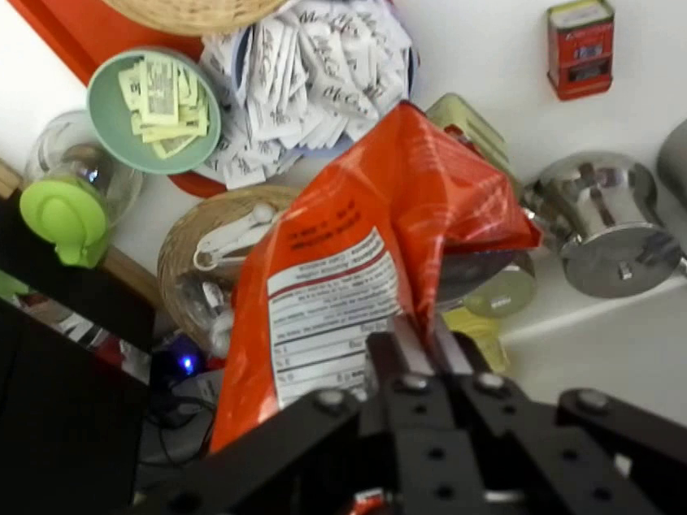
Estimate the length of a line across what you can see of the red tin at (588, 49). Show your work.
True size ≈ 5.1 cm
Opposite edges: (548, 51), (613, 49)
Size in the image = √((613 − 548)² + (51 − 49)²) = 65 px
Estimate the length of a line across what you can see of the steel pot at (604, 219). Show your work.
True size ≈ 14.7 cm
Opposite edges: (569, 156), (646, 292)
Size in the image = √((646 − 569)² + (292 − 156)²) = 156 px
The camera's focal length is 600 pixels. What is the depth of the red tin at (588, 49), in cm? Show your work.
Distance from the camera = focal length × true size ÷ size in the image = 600 × 5.1 ÷ 65 = 47.1 cm
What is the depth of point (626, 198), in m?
0.53
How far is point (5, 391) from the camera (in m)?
0.51
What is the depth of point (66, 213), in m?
0.58
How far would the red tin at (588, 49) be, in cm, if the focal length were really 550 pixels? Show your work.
Distance from the camera = focal length × true size ÷ size in the image = 550 × 5.1 ÷ 65 = 43.2 cm
